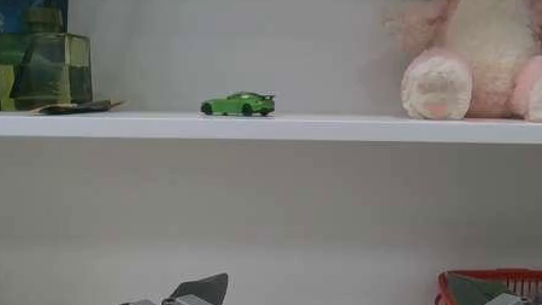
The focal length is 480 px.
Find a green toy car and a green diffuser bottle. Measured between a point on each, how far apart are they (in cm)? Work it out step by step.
Green toy car: at (247, 104), depth ≈ 48.3 cm
Green diffuser bottle: at (43, 64), depth ≈ 53.4 cm
Difference in the image plane ≈ 24.5 cm
Depth difference = 53.4 - 48.3 = 5.1 cm
Total distance = √(difference in the image plane² + depth difference²) = √(24.5² + 5.1²) = 25.0 cm
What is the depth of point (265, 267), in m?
0.707
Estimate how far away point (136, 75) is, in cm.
66.1
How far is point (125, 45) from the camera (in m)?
0.655
